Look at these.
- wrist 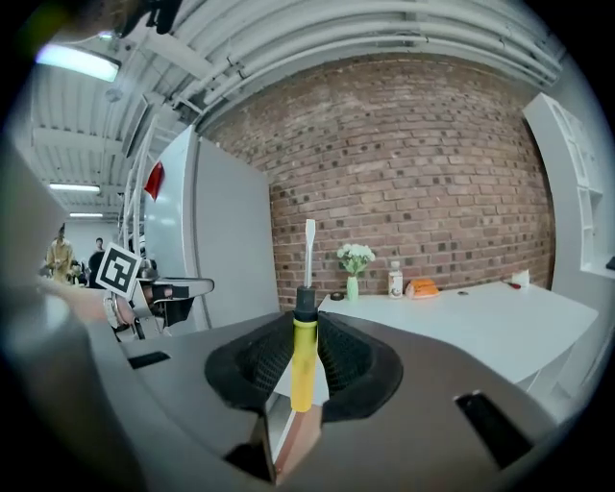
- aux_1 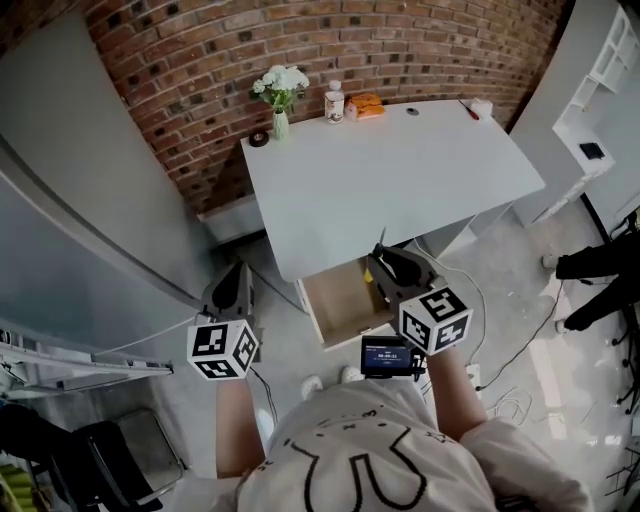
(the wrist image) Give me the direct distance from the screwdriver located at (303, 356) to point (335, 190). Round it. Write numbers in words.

Eighty-one centimetres

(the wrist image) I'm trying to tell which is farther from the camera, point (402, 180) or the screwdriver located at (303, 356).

Point (402, 180)

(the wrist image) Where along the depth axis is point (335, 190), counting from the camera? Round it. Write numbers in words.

Seventy-nine centimetres

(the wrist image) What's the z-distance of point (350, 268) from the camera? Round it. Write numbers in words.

Sixty-eight centimetres

